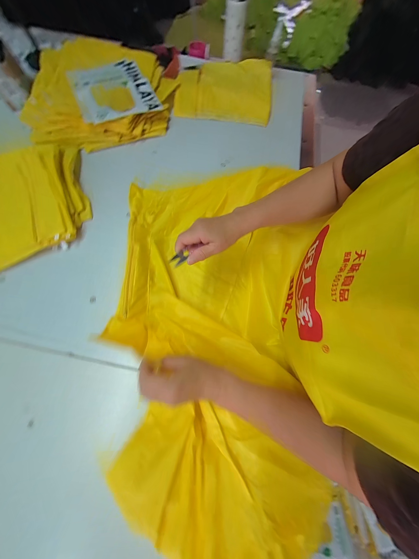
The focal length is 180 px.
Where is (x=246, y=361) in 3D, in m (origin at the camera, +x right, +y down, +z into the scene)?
(0.072, 0.161, 0.346)

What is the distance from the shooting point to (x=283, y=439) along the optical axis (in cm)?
23.3

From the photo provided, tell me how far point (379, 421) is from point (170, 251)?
429mm

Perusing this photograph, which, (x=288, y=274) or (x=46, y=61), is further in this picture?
(x=46, y=61)

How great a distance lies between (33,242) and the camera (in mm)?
424

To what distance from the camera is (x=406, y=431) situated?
13.3 cm

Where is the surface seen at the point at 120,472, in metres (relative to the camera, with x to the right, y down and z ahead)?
(-0.143, 0.309, 0.284)

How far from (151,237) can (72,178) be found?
0.952ft

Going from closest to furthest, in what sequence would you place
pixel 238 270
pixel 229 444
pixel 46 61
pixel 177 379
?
pixel 177 379, pixel 229 444, pixel 238 270, pixel 46 61

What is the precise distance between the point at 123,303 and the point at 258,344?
298mm

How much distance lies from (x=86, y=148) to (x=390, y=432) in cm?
85.5

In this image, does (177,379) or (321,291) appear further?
(177,379)

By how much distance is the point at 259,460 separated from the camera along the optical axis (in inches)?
10.76

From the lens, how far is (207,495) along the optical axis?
0.890ft

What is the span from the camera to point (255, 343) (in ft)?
1.277

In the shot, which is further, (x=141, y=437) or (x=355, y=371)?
(x=141, y=437)

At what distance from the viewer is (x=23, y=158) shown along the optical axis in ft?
1.582

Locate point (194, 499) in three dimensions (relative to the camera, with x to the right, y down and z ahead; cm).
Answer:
(-2.4, 33.5, 27.0)

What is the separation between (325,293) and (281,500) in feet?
1.022

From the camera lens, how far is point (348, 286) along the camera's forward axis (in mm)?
176

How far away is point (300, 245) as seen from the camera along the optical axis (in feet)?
1.224

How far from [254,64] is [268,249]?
2.390ft

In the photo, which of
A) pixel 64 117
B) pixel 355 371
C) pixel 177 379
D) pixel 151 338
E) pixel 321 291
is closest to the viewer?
pixel 355 371
